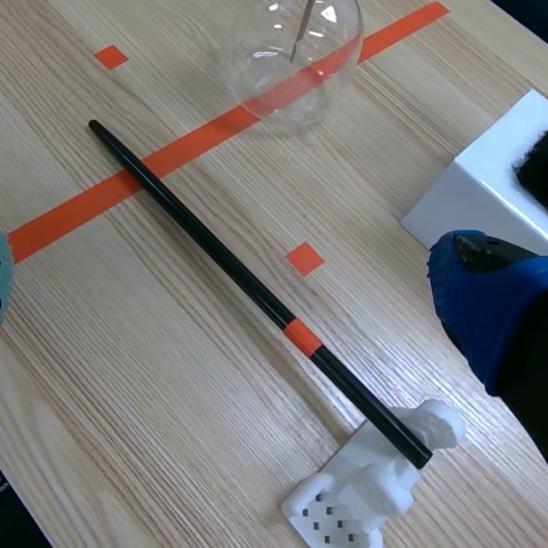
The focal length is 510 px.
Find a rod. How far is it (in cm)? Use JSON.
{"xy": [395, 431], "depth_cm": 26.3}
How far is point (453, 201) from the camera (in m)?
0.320
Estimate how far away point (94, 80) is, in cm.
37.7
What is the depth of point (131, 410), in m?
0.272
